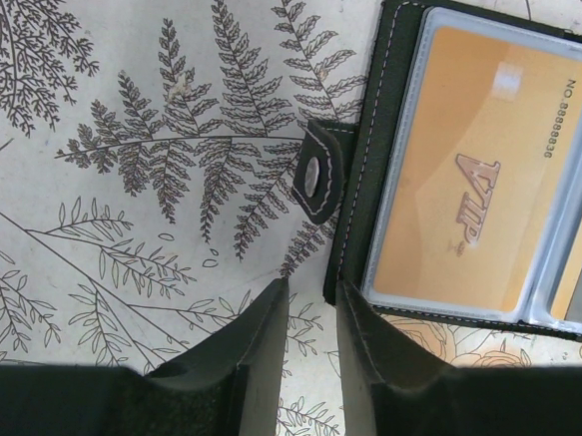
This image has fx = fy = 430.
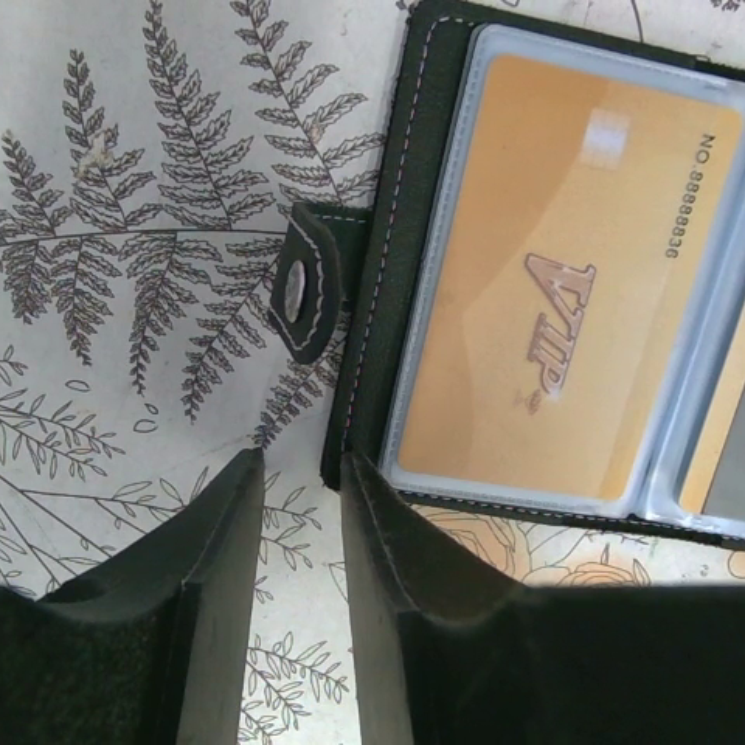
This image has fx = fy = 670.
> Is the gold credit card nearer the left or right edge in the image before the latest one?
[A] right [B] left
A
